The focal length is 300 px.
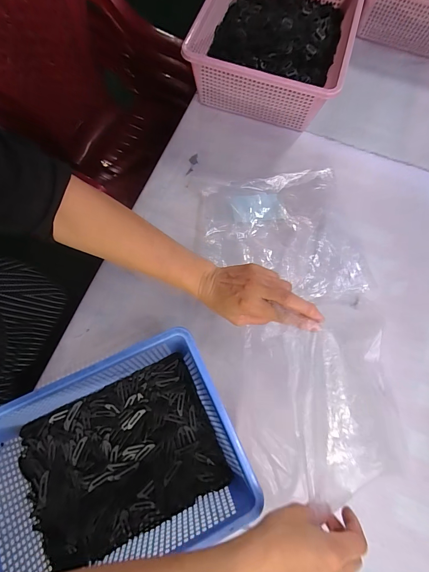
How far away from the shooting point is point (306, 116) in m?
0.60

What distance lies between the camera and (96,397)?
0.46 m

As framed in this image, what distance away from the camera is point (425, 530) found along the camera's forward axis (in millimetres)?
456

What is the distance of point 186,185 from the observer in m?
0.60

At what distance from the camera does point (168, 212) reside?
591 millimetres

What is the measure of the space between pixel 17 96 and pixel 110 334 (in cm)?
57.1

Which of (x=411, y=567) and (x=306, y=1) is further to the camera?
(x=306, y=1)

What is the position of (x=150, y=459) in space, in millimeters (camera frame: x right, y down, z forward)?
(-89, 240, 436)

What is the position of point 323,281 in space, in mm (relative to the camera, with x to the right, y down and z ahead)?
(174, -8, 493)

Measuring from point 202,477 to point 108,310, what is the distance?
29.0 centimetres

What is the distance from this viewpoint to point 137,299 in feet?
1.75

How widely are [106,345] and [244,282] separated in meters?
0.28

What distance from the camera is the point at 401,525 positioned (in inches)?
17.97

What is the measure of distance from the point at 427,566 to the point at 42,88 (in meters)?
1.11

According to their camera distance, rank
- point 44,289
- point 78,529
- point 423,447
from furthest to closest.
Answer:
point 44,289, point 423,447, point 78,529

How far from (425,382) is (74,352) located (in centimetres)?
57.6

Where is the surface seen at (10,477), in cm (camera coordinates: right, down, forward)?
(-26.4, 24.6, 40.3)

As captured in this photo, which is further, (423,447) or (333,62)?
(333,62)

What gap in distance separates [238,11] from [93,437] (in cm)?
88.2

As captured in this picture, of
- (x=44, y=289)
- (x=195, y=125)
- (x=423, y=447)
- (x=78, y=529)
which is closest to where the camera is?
(x=78, y=529)

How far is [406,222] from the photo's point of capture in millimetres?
589

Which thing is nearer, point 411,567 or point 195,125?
point 411,567

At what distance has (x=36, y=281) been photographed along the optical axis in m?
0.56
